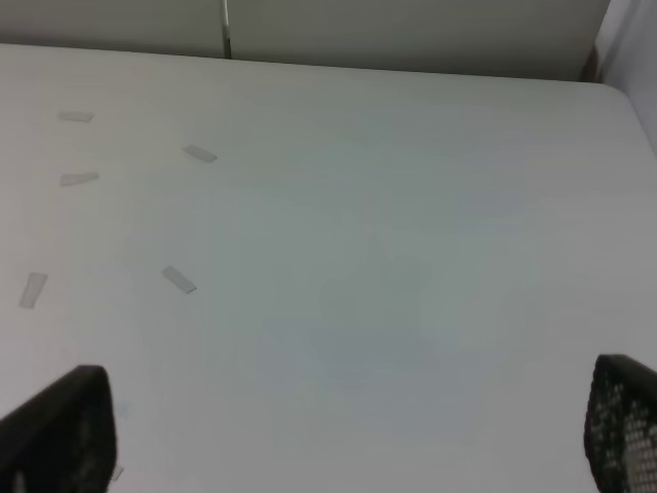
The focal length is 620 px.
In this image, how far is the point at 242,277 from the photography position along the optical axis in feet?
1.557

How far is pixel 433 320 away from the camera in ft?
1.496

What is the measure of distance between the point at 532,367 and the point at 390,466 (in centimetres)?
12.5

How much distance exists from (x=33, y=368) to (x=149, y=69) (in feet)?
1.147

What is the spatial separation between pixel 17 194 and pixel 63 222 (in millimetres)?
53

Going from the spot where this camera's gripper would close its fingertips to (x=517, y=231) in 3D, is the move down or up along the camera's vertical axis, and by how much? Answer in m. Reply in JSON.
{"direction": "up", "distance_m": 0.043}

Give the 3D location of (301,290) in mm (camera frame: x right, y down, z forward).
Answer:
(-22, 32, 470)

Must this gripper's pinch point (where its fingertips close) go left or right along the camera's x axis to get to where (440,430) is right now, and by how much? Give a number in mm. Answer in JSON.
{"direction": "right", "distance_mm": 68}

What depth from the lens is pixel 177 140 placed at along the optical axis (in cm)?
57.7

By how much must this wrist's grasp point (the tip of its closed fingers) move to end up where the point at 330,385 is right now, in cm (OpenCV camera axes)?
(-0.3, 6.2, 29.7)

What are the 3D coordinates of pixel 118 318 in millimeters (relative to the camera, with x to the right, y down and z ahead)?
(-150, 51, 446)

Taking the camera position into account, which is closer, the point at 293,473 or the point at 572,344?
the point at 293,473

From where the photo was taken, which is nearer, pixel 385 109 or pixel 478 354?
pixel 478 354

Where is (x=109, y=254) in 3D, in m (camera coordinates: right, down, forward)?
(-0.171, 0.005, 0.485)

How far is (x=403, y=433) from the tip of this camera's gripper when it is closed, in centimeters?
29.4

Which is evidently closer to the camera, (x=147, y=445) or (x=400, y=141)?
(x=147, y=445)

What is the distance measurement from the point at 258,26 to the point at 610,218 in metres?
0.393

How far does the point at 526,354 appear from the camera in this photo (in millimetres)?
441

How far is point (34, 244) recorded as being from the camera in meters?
0.486

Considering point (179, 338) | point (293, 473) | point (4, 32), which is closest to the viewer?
point (293, 473)

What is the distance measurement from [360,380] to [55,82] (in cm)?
43.6

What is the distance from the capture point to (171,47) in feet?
2.232

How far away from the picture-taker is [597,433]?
0.384 ft

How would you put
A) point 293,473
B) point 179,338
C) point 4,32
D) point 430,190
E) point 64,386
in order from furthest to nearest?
1. point 4,32
2. point 430,190
3. point 179,338
4. point 293,473
5. point 64,386

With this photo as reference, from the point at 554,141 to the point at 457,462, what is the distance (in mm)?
346

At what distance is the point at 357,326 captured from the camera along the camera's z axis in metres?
0.450

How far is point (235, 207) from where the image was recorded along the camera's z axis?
1.716 feet
